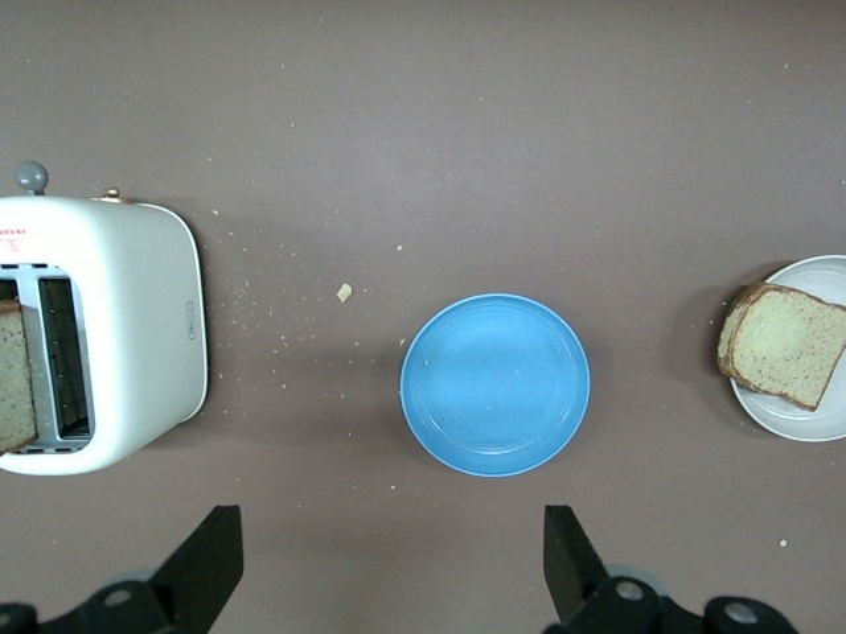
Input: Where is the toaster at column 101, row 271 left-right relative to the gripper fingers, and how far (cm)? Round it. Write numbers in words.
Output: Left: twenty-four centimetres.
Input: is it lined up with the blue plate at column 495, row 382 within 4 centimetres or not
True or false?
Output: False.
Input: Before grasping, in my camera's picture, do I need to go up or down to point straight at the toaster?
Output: Up.
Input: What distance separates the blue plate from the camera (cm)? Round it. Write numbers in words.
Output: Fifty-five centimetres.
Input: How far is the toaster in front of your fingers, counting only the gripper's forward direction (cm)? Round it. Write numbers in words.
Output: Twenty-three centimetres.
